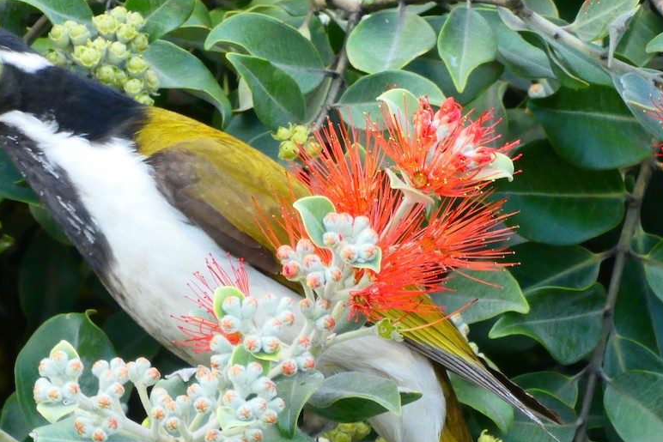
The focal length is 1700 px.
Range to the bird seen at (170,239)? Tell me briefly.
The camera is separated from the bird seen at (170,239) by 560 mm.
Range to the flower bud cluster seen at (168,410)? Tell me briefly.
The camera is separated from the flower bud cluster seen at (168,410) by 432 mm.
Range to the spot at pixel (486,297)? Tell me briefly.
The camera is separated from the spot at pixel (486,297) by 550 mm.
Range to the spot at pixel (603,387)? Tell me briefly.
The camera is separated from the spot at pixel (603,387) by 564 mm.
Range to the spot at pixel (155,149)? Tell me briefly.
The camera is separated from the spot at pixel (155,149) by 578 mm.
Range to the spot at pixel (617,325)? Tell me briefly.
The camera is separated from the spot at pixel (617,325) by 577 mm.
